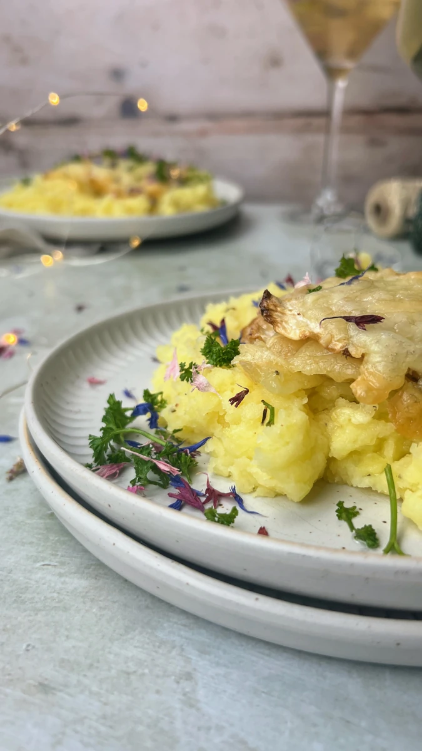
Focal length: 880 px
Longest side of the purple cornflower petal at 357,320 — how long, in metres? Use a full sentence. The length of the purple cornflower petal at 357,320 is about 0.026 metres.
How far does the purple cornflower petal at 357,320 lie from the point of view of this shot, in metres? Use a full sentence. Along the camera's viewing axis, the purple cornflower petal at 357,320 is 0.360 metres out.
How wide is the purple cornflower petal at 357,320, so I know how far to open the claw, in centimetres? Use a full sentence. The breadth of the purple cornflower petal at 357,320 is about 0.5 centimetres.
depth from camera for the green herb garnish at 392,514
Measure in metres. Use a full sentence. The distance from the camera to the green herb garnish at 392,514 is 0.323 metres.
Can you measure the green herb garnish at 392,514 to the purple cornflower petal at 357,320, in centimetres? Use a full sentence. In the real scene, the green herb garnish at 392,514 and the purple cornflower petal at 357,320 are separated by 8.3 centimetres, point to point.
